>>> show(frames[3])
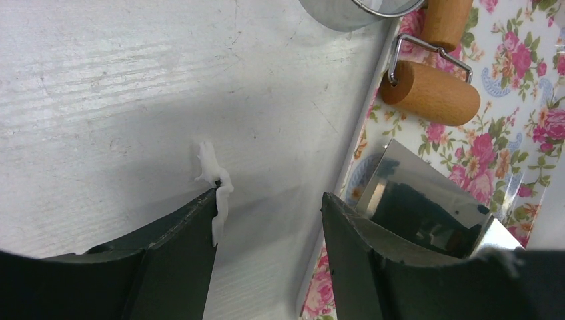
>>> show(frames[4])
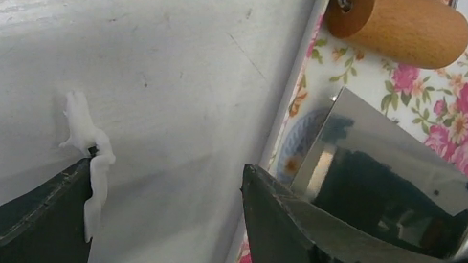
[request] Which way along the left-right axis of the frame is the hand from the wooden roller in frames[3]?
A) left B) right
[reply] A)
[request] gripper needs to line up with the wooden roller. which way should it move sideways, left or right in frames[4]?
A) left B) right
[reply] B)
